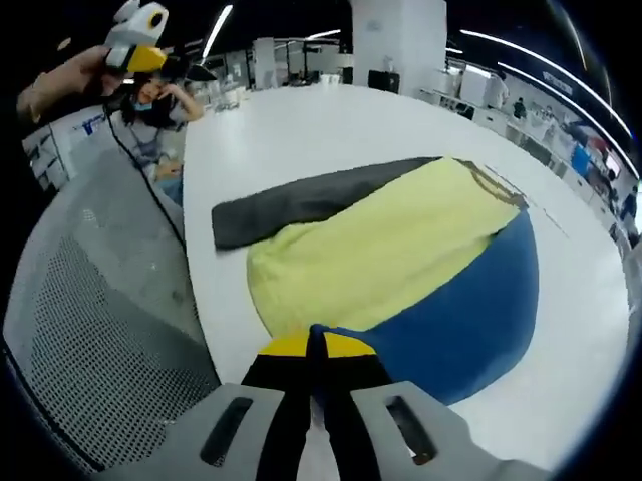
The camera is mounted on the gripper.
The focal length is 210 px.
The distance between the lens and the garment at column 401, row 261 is 18.6 centimetres.
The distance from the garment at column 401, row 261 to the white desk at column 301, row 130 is 41.5 centimetres.
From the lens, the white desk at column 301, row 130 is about 46.4 centimetres away.
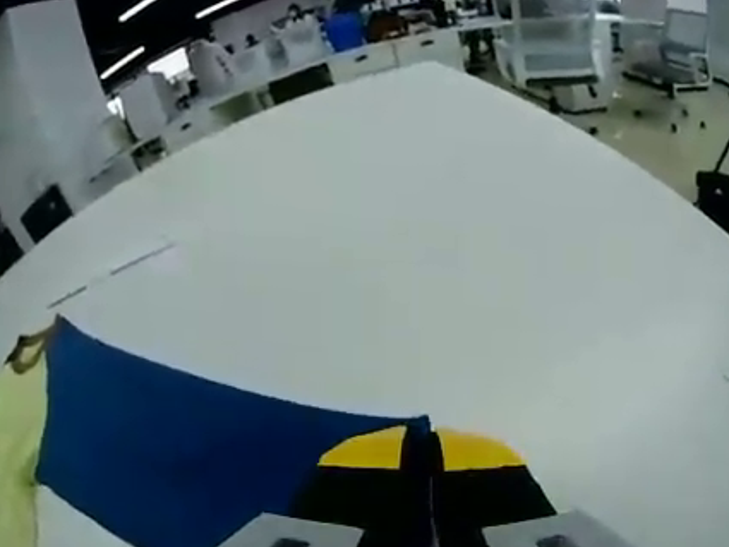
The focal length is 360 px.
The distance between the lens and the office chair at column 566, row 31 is 135.4 centimetres.
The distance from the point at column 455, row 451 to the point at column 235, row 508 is 10.7 centimetres.
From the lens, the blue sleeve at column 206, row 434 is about 16.6 centimetres away.
